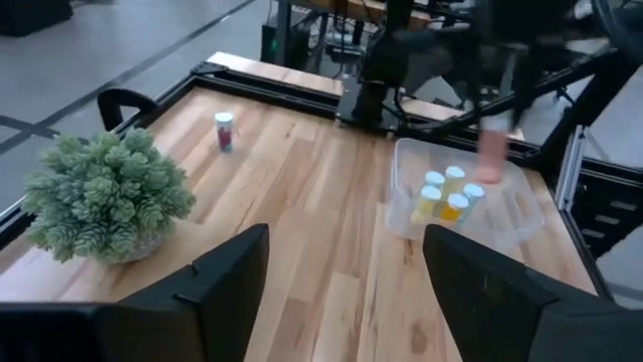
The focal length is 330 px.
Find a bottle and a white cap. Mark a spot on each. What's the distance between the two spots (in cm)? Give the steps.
Bottle: pixel (456, 205), depth ≈ 43.0 cm
White cap: pixel (429, 192), depth ≈ 43.9 cm
Difference in the image plane ≈ 3.7 cm
Depth difference = 43.9 − 43.0 = 0.9 cm
Straight-line distance = √(difference in the image plane² + depth difference²) = √(3.7² + 0.9²) = 3.8 cm
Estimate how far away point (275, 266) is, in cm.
39.8
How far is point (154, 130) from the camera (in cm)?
55.5
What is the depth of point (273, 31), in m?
1.982
